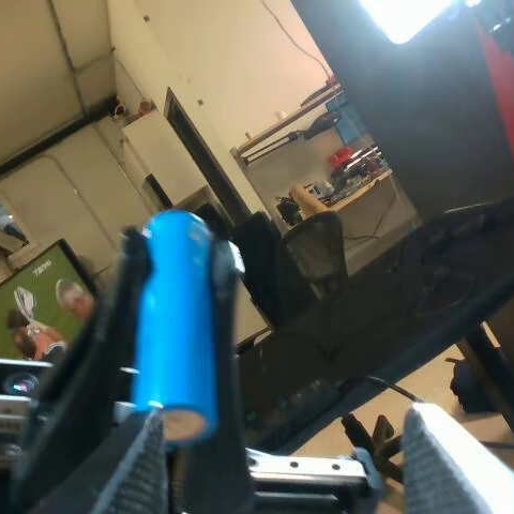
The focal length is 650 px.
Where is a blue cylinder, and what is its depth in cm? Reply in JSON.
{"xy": [175, 382], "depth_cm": 14.7}
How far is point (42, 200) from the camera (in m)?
5.884
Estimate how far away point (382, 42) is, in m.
1.691
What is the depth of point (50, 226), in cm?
589.1
